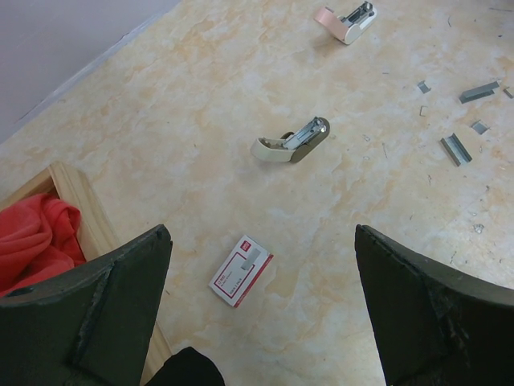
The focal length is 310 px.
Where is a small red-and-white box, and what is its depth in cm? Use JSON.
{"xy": [249, 259], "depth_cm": 33.7}
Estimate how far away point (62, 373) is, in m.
0.073
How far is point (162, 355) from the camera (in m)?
0.319
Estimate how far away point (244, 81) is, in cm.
42.9
